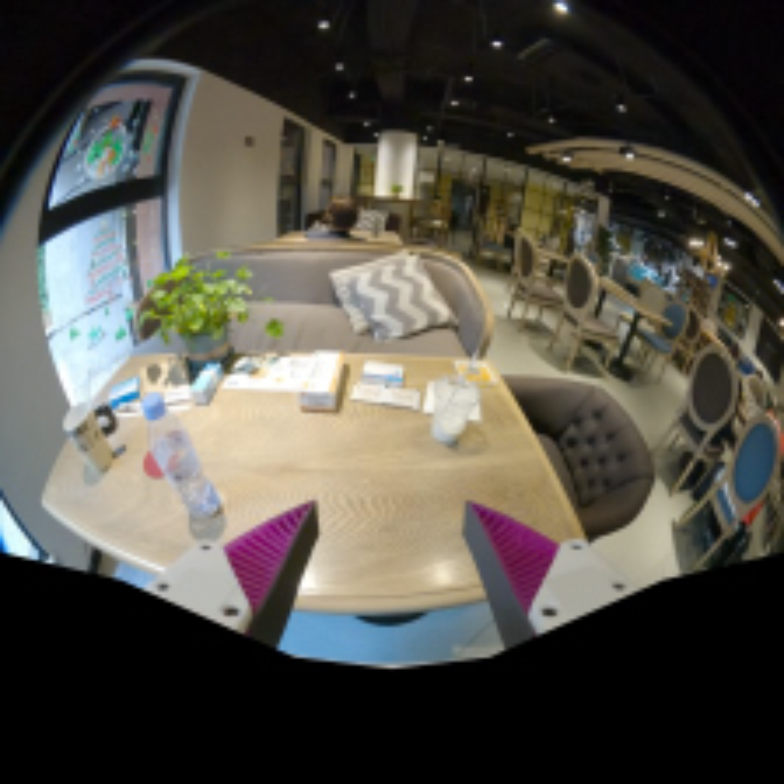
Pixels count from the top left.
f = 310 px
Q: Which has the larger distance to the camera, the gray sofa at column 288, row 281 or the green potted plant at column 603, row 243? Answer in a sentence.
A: The green potted plant is the more distant one.
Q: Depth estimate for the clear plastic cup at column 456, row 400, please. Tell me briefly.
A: Somewhere near 56.1 cm.
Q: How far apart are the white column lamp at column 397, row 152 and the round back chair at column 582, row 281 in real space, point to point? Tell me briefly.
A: Approximately 398.6 cm.
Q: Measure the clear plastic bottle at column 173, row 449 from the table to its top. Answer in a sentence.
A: It stands 21.5 cm high.
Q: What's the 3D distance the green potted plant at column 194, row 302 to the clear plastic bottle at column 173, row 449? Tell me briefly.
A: Around 43.2 cm.
